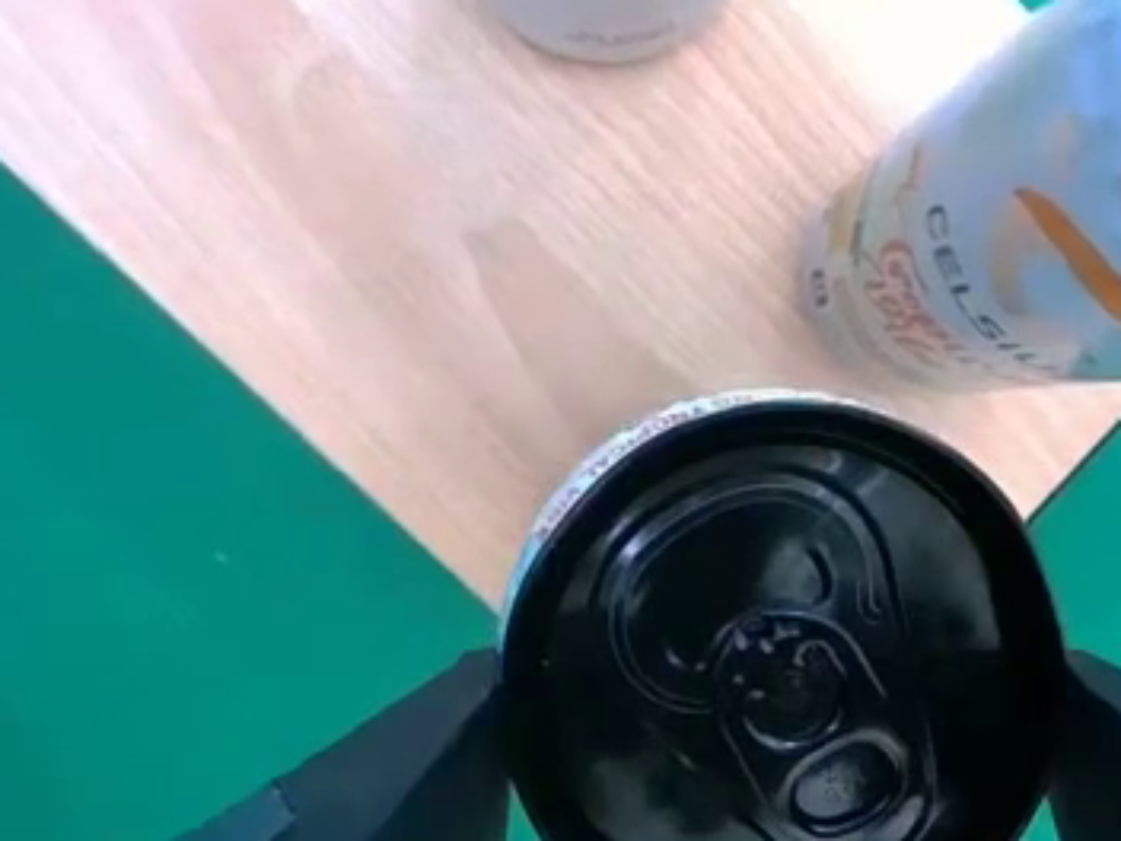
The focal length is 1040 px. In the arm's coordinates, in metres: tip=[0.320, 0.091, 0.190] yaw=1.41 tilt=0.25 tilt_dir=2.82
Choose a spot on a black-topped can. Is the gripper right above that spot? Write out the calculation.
Black-topped can: pixel (778, 676)
Going straight down, the gripper lands at: (808, 715)
Gap right in the image ≈ -0.004 m
Gap up in the image ≈ 0.006 m
Image right, in the arm's axes = (cos(yaw), sin(yaw)) = (cos(1.41), sin(1.41)) = (0.160, 0.987)
Image up, in the arm's axes = (-sin(yaw), cos(yaw)) = (-0.987, 0.160)
Move = gap right × image right + gap up × image up = -0.004 × (0.160, 0.987) + 0.006 × (-0.987, 0.160) = (-0.007, -0.003) m
Goal = tip + move = (0.320, 0.091) + (-0.007, -0.003) = (0.313, 0.088) m
Distance to move = √((-0.007)² + (-0.003)²) = 0.008 m
Lined up (within 0.02 m)? 0.008 < 0.02, so yes
